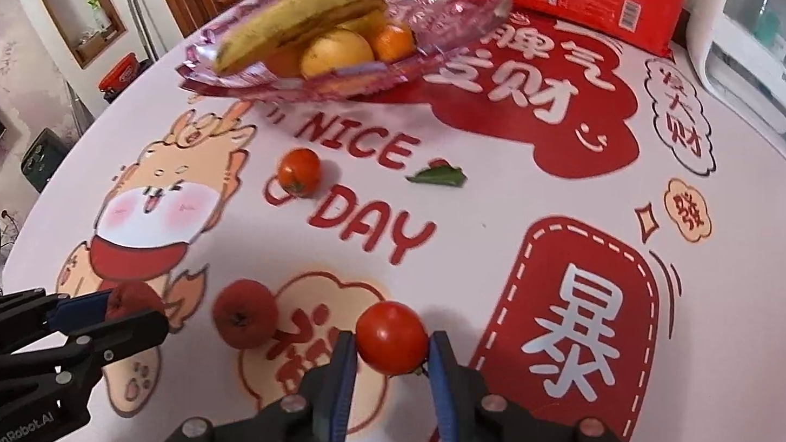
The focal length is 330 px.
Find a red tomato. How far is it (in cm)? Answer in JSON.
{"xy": [391, 337], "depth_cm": 11.0}
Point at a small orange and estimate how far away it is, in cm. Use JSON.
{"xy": [394, 42], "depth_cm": 21.8}
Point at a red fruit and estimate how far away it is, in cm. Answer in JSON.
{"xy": [244, 308], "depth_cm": 14.0}
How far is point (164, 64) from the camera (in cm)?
38.3
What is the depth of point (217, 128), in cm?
25.3
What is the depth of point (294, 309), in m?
0.167
